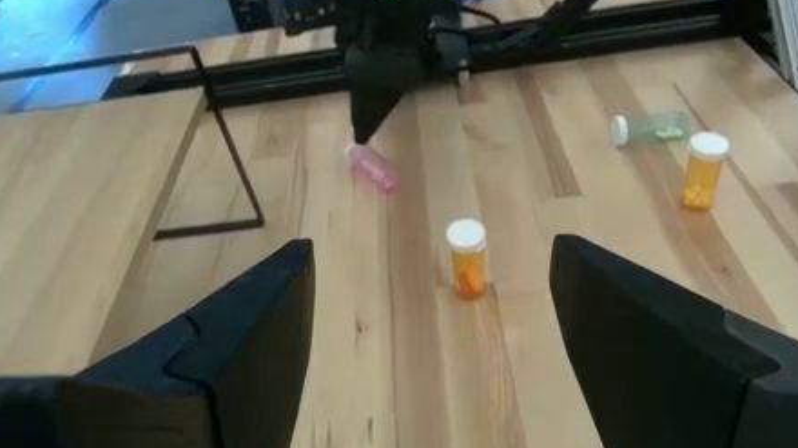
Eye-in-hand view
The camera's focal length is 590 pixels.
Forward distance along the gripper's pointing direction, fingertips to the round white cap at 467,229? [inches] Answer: 10.7 in along the approach axis.
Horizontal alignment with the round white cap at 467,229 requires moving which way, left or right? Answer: Right.
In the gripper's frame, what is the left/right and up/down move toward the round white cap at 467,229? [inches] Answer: Move 2.0 in right and 5.1 in down.
